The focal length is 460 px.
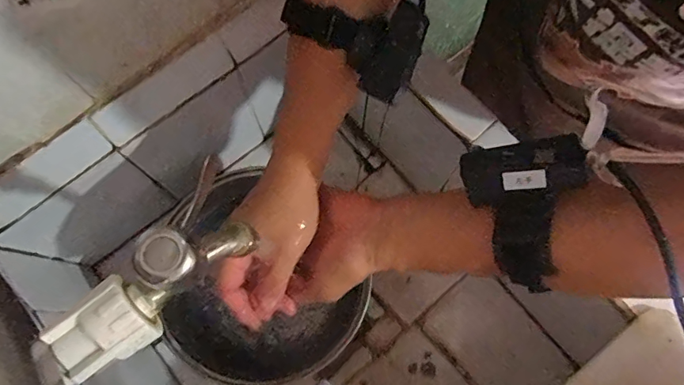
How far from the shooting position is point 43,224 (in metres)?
0.487

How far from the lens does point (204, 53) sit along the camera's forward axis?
1.578ft

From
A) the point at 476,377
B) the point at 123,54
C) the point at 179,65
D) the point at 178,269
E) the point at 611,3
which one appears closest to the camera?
the point at 178,269

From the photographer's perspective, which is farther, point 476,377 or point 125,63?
point 476,377

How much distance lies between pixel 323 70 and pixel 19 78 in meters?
0.236

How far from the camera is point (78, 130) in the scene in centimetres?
44.8

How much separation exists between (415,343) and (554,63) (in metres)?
0.392

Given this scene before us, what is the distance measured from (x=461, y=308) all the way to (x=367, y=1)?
1.444 feet

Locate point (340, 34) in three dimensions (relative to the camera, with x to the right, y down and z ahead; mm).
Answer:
(-1, -116, 346)

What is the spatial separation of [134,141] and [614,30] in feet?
1.429

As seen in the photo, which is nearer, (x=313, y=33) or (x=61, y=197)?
(x=313, y=33)

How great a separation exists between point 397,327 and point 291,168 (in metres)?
0.350

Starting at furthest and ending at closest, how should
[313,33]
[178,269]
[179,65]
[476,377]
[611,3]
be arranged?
[476,377]
[179,65]
[313,33]
[611,3]
[178,269]

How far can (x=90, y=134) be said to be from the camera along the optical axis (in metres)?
0.456

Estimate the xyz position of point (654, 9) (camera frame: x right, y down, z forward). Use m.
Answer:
(0.175, -0.102, 0.262)

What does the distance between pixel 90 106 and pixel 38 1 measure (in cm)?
12.1

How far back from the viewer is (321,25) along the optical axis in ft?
1.133

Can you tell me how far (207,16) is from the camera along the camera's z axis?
0.453 m

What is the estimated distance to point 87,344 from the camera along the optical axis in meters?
0.227

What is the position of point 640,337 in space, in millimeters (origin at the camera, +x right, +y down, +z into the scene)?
(268, 131, 409)

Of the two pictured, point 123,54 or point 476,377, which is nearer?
point 123,54

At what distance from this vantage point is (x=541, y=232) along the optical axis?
0.955 feet

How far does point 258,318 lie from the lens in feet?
1.258
